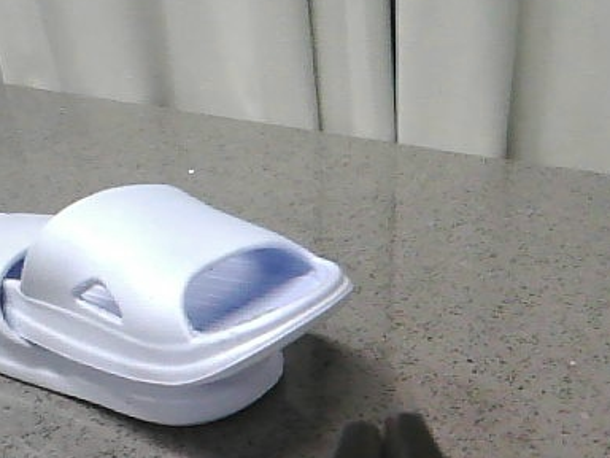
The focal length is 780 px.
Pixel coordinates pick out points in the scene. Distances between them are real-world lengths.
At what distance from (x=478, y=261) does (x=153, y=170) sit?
286 mm

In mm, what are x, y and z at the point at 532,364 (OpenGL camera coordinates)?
(115, -69, -381)

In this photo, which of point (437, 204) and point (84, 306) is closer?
point (84, 306)

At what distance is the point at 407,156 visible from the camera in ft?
2.093

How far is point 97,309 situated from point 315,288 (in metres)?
0.090

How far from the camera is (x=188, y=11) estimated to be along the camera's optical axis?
2.379 feet

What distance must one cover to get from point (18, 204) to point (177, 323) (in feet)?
1.106

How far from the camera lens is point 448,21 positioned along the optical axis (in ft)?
1.942

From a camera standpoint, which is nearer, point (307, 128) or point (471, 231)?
point (471, 231)

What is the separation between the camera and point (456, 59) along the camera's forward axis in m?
0.603

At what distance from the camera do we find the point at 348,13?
2.086ft

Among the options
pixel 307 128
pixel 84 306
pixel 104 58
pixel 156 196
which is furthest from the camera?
pixel 104 58

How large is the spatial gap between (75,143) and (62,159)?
37mm

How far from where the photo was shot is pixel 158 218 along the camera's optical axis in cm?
34.5

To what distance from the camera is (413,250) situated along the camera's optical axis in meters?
0.496

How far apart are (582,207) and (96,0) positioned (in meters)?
0.490

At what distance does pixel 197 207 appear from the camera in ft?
1.199

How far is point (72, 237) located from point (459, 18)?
0.367 metres

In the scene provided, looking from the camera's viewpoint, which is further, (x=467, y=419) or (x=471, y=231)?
(x=471, y=231)

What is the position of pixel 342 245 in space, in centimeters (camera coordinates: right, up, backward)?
(2.4, -1.1, -50.6)

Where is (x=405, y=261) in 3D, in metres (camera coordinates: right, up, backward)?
(0.063, -0.020, -0.482)

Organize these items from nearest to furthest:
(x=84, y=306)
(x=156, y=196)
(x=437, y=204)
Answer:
(x=84, y=306)
(x=156, y=196)
(x=437, y=204)

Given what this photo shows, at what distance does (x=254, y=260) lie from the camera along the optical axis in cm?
33.9
